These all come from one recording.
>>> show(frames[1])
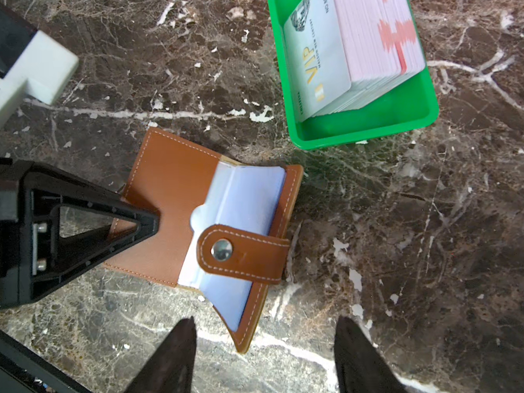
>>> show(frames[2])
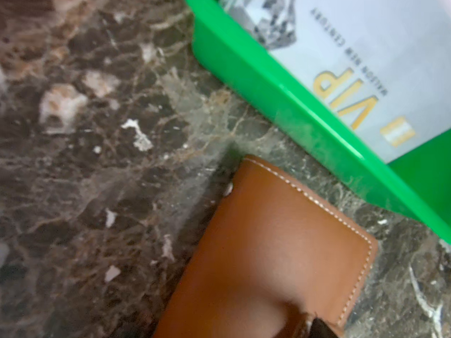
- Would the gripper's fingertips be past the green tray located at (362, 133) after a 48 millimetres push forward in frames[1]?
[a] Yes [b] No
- b
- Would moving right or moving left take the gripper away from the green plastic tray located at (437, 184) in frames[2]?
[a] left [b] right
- a
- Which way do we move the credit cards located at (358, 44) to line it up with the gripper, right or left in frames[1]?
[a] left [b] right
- a
